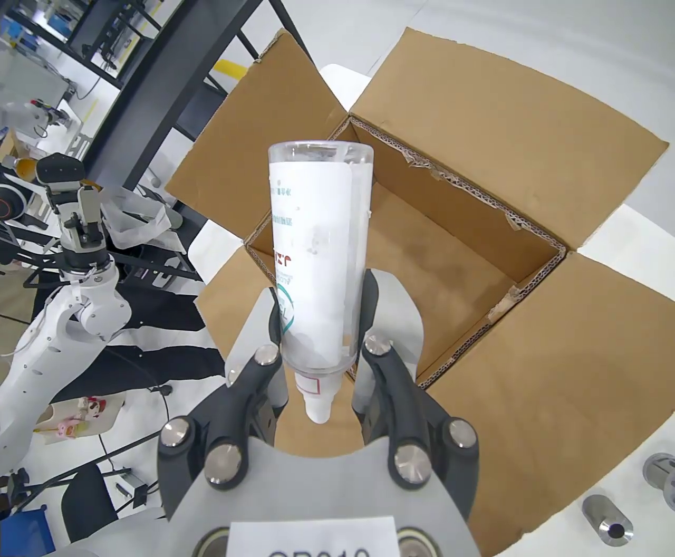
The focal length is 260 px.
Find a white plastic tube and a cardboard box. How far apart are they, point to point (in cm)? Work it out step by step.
White plastic tube: pixel (319, 182), depth ≈ 8.6 cm
Cardboard box: pixel (500, 165), depth ≈ 25.6 cm
Difference in the image plane ≈ 21.0 cm
Depth difference = 25.6 - 8.6 = 17.0 cm
Distance = √(difference in the image plane² + depth difference²) = √(21.0² + 17.0²) = 27.0 cm
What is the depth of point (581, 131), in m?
0.223
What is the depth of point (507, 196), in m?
0.248
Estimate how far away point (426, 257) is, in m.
0.414
